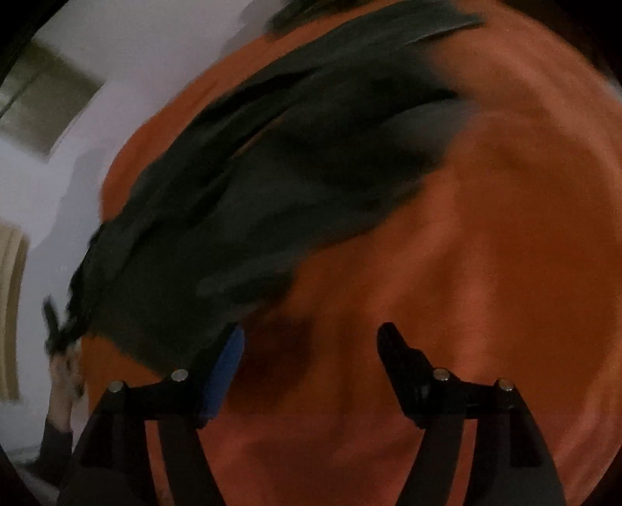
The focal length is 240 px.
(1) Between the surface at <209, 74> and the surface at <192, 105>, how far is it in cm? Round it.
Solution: 23
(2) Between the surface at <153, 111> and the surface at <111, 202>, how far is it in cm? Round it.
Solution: 58
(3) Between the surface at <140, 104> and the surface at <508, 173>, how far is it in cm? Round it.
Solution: 144
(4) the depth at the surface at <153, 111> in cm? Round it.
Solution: 87
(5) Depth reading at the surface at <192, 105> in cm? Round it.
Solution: 57
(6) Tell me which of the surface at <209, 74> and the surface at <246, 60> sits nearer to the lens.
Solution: surface at <246, 60>
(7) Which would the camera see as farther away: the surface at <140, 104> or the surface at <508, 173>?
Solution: surface at <140, 104>
